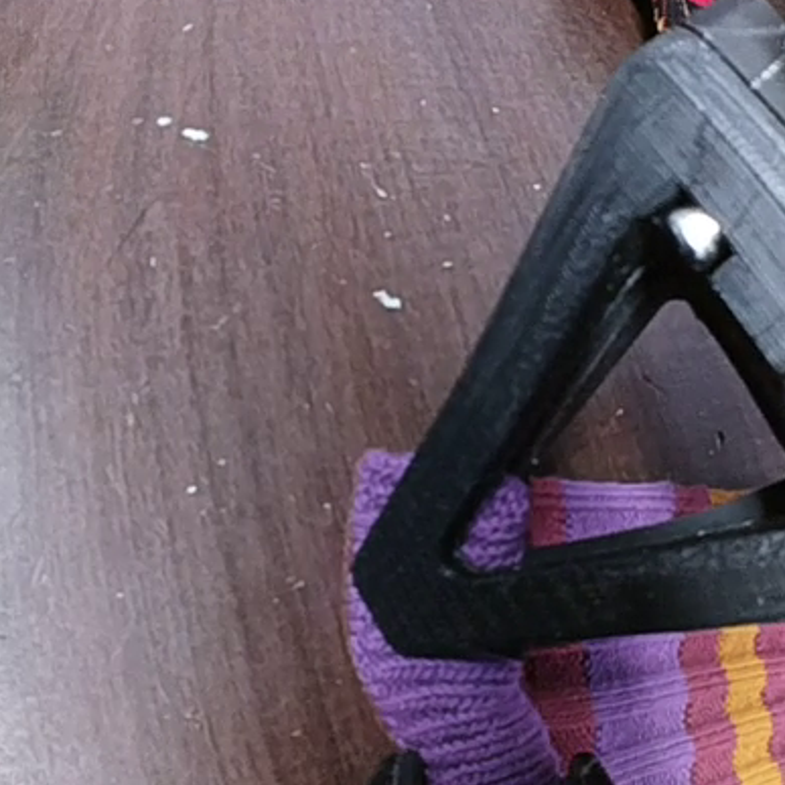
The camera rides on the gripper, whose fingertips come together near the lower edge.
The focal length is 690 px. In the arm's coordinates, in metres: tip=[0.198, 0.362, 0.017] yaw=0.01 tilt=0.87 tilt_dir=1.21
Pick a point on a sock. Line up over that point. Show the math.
Sock: pixel (745, 735)
Spot straight below the gripper: (490, 783)
Error right in the image ≈ 0.053 m
Error up in the image ≈ 0.001 m
Image right, in the arm's axes = (cos(yaw), sin(yaw)) = (cos(0.01), sin(0.01)) = (1.000, 0.010)
Image up, in the arm's axes = (-sin(yaw), cos(yaw)) = (-0.010, 1.000)
Move = error right · image right + error up · image up = 0.053 · (1.000, 0.010) + 0.001 · (-0.010, 1.000) = (0.053, 0.002) m
New position = tip + move = (0.198, 0.362) + (0.053, 0.002) = (0.251, 0.364) m
Length of the move = √(0.053² + 0.002²) = 0.053 m
Lined up to begin with (within 0.02 m)? 0.053 ≥ 0.02, so no
